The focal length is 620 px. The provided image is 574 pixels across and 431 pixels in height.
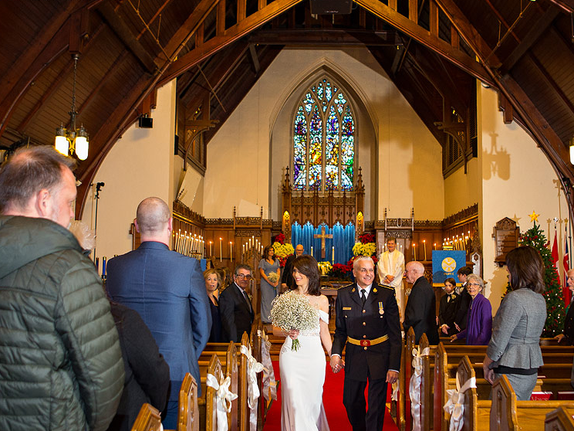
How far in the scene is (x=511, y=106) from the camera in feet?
33.1

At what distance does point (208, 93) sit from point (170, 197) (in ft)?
11.2

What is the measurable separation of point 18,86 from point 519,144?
8.02 metres

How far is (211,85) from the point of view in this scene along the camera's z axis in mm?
13651

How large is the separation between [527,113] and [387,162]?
253 inches

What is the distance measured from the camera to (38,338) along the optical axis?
1585 millimetres

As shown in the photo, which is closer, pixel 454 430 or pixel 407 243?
pixel 454 430

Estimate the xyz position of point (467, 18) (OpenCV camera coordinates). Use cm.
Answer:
(306, -332, 1028)

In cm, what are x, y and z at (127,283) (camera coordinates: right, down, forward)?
(-71, 30, 277)

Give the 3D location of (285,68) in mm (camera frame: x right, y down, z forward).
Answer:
(-22, -3990, 16720)

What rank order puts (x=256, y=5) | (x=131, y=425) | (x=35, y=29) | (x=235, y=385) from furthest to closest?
(x=256, y=5) → (x=35, y=29) → (x=235, y=385) → (x=131, y=425)

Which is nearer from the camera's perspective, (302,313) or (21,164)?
(21,164)

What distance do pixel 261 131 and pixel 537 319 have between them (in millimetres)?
13522

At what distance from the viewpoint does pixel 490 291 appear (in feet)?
35.1

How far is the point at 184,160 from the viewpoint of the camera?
43.1 feet

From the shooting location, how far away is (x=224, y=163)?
1633cm

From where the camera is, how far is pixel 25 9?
708cm

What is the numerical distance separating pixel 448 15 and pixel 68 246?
9.77 metres

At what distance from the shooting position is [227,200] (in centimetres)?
1620

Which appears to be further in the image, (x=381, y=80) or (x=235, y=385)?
(x=381, y=80)

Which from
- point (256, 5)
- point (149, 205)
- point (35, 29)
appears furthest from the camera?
point (256, 5)

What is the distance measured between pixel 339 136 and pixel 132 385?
15.3 meters

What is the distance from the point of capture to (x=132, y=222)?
10.9 m
